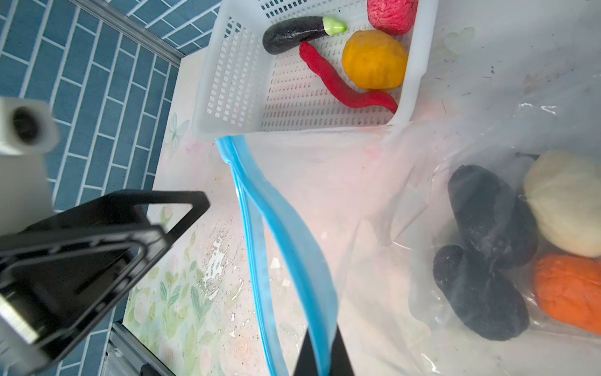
<question>Estimate the real-world distance between the blue zipper located at (x=290, y=251) and the dark aubergine located at (x=294, y=35).
A) 0.256 m
B) 0.158 m
C) 0.413 m
D) 0.098 m</question>
<answer>C</answer>
<question>Estimate the real-world distance between the spot at pixel (x=478, y=86) and the spot at pixel (x=288, y=348).
A) 0.872 m
B) 0.403 m</question>
<answer>B</answer>
<question>Estimate the real-world distance between the spot at pixel (x=373, y=342) and the spot at pixel (x=80, y=236).
A) 1.108 m
B) 0.565 m
C) 0.289 m
D) 2.171 m</question>
<answer>C</answer>
